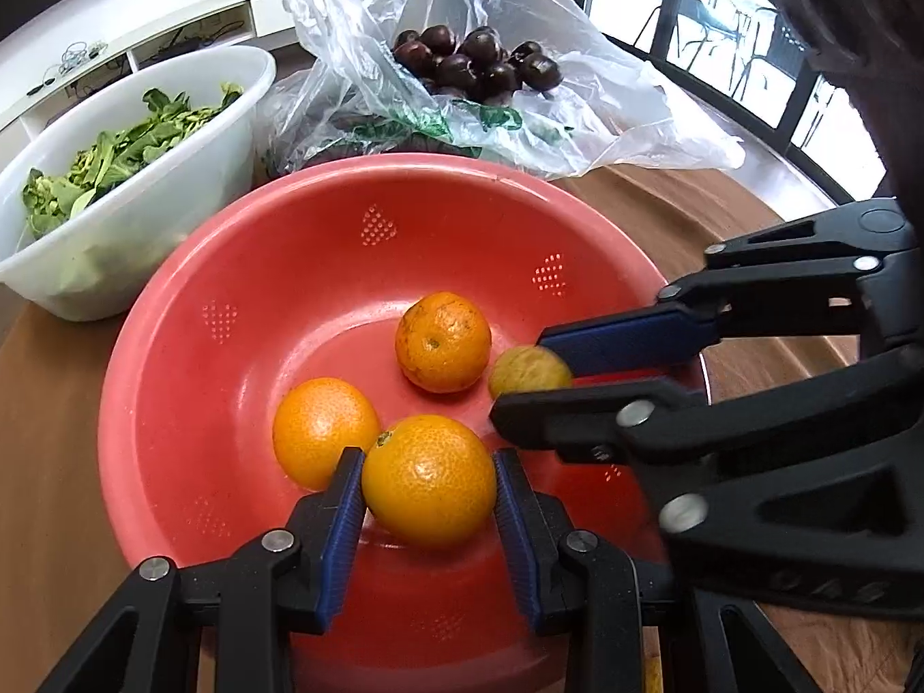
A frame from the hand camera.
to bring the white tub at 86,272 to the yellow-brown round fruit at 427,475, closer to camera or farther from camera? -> closer
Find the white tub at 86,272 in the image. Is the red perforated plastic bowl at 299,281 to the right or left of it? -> right
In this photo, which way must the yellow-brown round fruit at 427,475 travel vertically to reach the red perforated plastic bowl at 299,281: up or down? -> up
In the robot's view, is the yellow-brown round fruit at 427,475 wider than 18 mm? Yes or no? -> yes
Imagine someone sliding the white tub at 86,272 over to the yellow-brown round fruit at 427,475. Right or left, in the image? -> right
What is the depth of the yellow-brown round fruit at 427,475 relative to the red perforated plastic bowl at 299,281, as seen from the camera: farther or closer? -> closer
